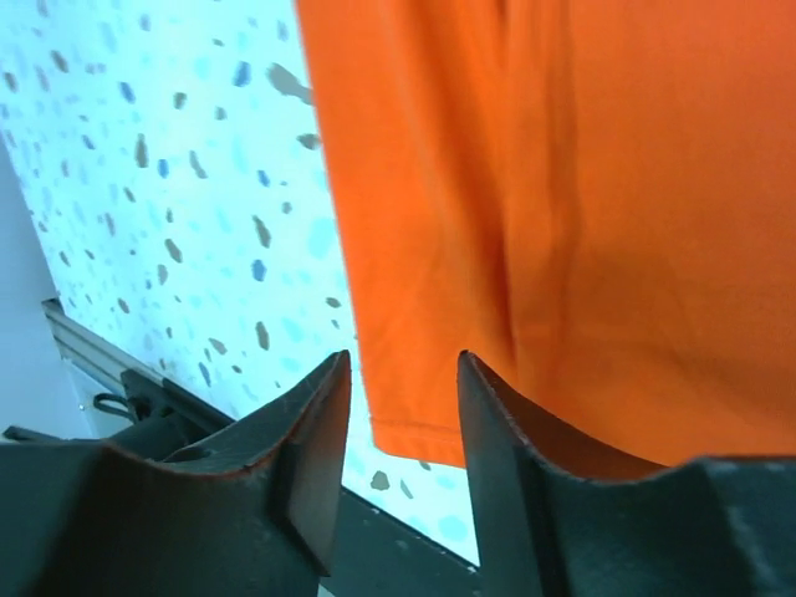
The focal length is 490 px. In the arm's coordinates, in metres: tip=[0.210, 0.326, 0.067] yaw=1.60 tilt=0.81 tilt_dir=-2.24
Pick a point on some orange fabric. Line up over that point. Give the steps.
Orange fabric: pixel (562, 174)
Spot straight below the gripper: (492, 310)
Offset right in the image ≈ 0.022 m
Offset up in the image ≈ 0.052 m
Image right, in the arm's axes = (cos(yaw), sin(yaw)) = (cos(1.60), sin(1.60)) = (-0.029, 1.000)
Image up, in the arm's axes = (-sin(yaw), cos(yaw)) = (-1.000, -0.029)
Move = offset right × image right + offset up × image up = 0.022 × (-0.029, 1.000) + 0.052 × (-1.000, -0.029) = (-0.053, 0.020) m
New position = tip + move = (0.210, 0.326) + (-0.053, 0.020) = (0.157, 0.346) m
Distance to move = √((-0.053)² + 0.020²) = 0.057 m
Lined up before the move (within 0.02 m)? 0.057 ≥ 0.02, so no
